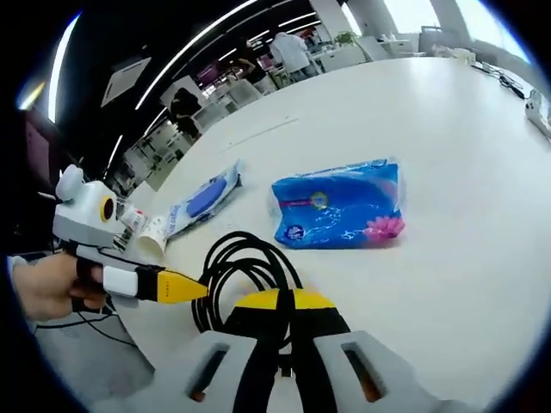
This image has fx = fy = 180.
**What's the 3D distance the surface at (x=156, y=114) to the surface at (x=250, y=89)? I need it in centimetres. Round it. Digits only.**
402

**Depth to the surface at (x=260, y=255), please. I need it in centimetres. Round it. Digits only.**
19

**How far does the surface at (x=169, y=183) sit from the surface at (x=263, y=300)? I need it in centimetres. Round it. Digits only.**
78

**Report the depth value at the surface at (x=263, y=300). I need it in centimetres. Round it. Digits only.**
9

**Tell me how far into the scene the surface at (x=270, y=198) sits, measured from the camera. I need it in centimetres. Round it. Digits only.**
25

